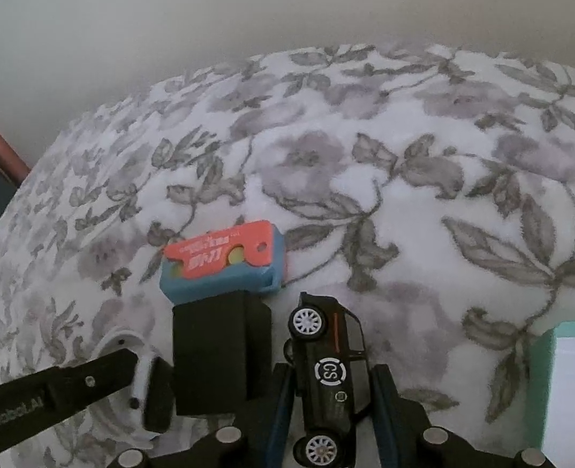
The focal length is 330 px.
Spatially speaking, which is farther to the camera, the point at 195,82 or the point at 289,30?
the point at 195,82

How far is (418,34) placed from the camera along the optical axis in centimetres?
29.7

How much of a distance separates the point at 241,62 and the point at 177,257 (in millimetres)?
302

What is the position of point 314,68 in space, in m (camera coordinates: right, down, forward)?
(0.021, -0.165, 0.298)

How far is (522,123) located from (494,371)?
170 millimetres

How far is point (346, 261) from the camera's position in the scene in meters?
0.161

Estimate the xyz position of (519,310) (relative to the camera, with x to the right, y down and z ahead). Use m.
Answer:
(0.101, 0.030, 0.115)

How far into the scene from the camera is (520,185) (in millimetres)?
142

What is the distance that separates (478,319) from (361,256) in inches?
2.54

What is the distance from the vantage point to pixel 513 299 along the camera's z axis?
0.388 ft

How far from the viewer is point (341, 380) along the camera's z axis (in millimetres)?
97

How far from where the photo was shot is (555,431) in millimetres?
78

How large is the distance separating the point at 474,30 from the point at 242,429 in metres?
0.390

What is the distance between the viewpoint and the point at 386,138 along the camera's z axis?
0.667ft

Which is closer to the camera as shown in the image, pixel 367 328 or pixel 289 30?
pixel 367 328

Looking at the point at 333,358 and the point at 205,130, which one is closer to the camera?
the point at 333,358

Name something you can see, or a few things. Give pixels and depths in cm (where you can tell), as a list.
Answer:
- teal-rimmed tray (552, 392)
- black toy car (330, 370): 9.9 cm
- black box (220, 354): 12.2 cm

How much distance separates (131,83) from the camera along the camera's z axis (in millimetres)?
525
